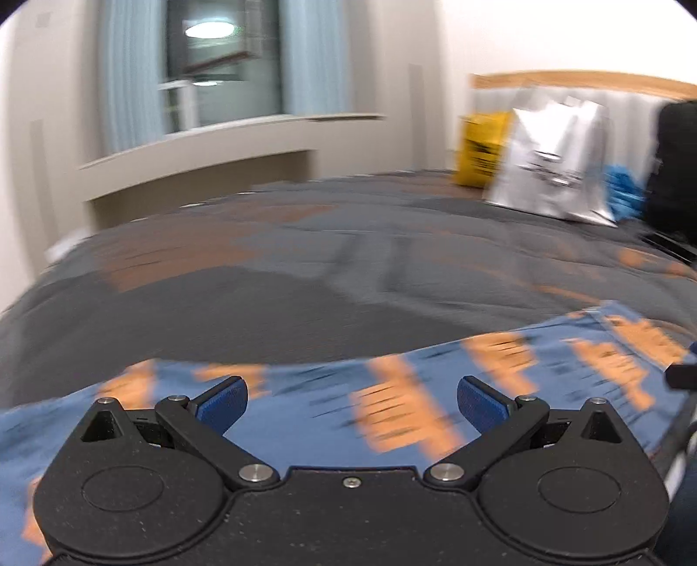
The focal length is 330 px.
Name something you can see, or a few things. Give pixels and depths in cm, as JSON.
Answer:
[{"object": "silver bag", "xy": [553, 161], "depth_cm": 58.2}, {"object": "bed", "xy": [305, 279], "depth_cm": 40.1}, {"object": "yellow bag", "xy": [479, 148], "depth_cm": 83.3}]

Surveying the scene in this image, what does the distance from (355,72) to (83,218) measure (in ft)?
6.506

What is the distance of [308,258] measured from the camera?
1.524 feet

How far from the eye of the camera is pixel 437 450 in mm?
164

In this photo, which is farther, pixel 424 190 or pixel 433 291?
pixel 424 190

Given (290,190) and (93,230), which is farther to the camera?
(93,230)

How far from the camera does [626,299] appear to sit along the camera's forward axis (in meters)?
0.302

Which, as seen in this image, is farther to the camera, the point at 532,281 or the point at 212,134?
the point at 212,134

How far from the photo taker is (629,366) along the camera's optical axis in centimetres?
19.1

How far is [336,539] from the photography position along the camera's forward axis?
40 mm

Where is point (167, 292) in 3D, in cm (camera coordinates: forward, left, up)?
(40.1, 26.1, 1.1)

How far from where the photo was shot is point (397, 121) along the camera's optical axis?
1.848 meters

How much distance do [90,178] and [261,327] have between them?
1.751 m

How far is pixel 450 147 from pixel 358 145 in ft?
2.316

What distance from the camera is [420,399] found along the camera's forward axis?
0.655 ft

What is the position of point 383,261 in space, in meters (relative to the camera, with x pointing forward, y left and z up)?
(0.439, -0.037, 0.052)

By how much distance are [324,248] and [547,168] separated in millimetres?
535

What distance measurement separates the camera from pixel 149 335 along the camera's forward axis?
30.3 cm
